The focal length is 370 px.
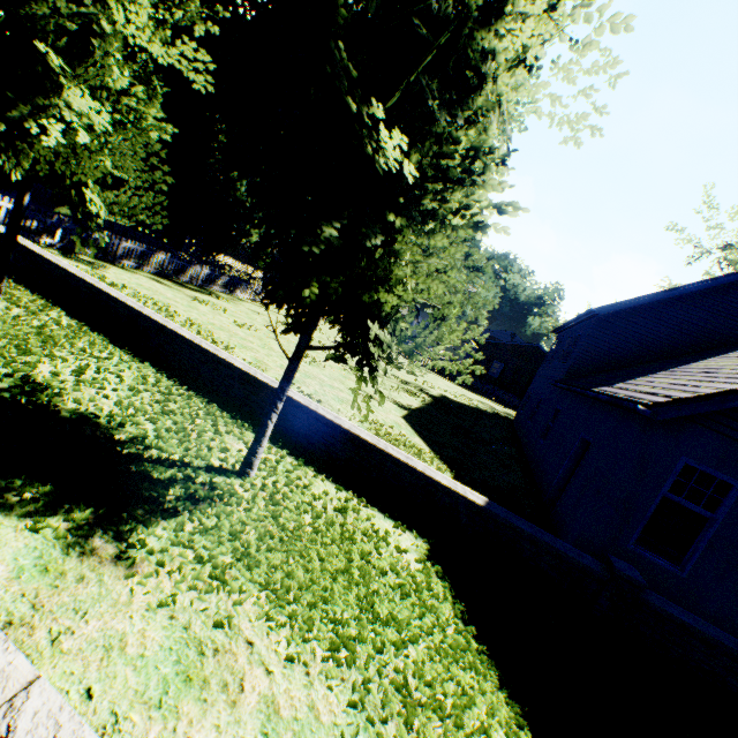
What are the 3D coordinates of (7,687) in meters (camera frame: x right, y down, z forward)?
(-2.16, 1.91, 2.21)

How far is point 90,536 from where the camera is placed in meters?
3.38

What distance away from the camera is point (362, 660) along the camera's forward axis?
3.39 meters

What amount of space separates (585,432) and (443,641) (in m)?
8.08

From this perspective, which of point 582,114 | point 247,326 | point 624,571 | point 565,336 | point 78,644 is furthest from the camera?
point 565,336

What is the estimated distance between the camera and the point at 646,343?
15.6 metres

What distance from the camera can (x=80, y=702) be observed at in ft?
7.50

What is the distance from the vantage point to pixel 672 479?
23.0 feet

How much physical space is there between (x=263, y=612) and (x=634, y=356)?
17617 mm

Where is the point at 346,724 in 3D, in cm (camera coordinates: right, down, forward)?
(-17, 270, 280)

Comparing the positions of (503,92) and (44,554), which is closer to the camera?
(44,554)

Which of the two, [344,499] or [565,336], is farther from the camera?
[565,336]

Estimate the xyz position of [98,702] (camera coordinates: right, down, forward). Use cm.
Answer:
(-170, 210, 232)

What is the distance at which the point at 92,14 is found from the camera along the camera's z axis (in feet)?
17.4

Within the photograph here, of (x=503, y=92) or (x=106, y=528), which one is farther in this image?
(x=503, y=92)

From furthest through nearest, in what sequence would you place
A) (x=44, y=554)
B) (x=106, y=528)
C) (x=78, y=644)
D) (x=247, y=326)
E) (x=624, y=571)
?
(x=247, y=326)
(x=624, y=571)
(x=106, y=528)
(x=44, y=554)
(x=78, y=644)

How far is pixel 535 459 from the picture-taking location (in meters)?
14.1

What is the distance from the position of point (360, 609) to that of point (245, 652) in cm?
133

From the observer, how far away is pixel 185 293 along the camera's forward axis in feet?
58.4

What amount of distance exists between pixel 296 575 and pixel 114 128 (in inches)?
319

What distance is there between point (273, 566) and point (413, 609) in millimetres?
1682

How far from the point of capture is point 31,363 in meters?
5.71

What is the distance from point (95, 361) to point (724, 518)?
11860 mm
